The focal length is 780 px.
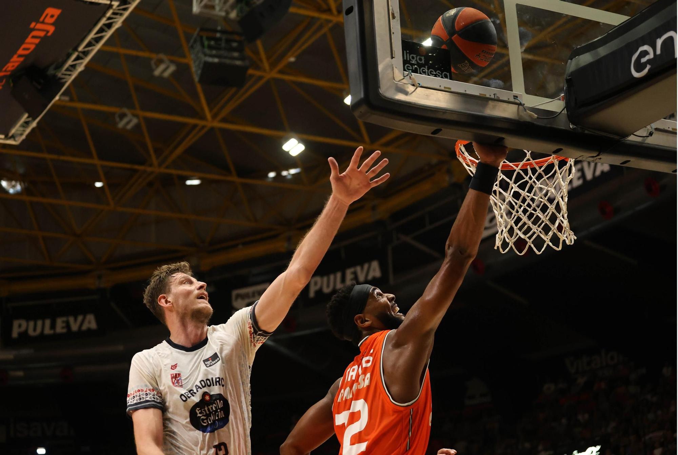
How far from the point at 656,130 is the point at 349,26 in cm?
166

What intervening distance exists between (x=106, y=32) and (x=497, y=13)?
5.24m

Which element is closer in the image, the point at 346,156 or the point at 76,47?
the point at 76,47

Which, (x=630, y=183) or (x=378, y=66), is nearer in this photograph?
(x=378, y=66)

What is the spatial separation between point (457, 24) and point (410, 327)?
150 cm

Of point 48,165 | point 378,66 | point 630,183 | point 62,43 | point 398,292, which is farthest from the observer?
point 48,165

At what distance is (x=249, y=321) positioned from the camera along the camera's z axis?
397 cm

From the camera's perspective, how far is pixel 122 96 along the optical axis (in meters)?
15.2

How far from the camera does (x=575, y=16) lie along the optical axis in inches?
160

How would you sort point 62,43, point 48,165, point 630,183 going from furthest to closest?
1. point 48,165
2. point 630,183
3. point 62,43

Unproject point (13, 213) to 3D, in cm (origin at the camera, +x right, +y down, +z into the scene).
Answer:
(-748, -32, 1791)

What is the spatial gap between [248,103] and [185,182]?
3.45 metres

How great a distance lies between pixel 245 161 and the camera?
1709cm

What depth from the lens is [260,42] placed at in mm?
11594

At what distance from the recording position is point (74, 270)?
18797 millimetres

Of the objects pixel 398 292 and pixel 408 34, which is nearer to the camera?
pixel 408 34

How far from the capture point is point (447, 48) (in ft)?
12.2

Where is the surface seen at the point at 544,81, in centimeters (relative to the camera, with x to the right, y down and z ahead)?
(101, -72, 384)

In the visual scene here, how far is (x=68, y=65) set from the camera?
826 cm

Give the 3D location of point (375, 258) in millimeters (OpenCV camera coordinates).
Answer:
(721, 608, 15281)

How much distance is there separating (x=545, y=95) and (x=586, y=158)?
1.21 feet

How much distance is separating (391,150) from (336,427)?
1047 centimetres

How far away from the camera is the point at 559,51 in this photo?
3916 mm
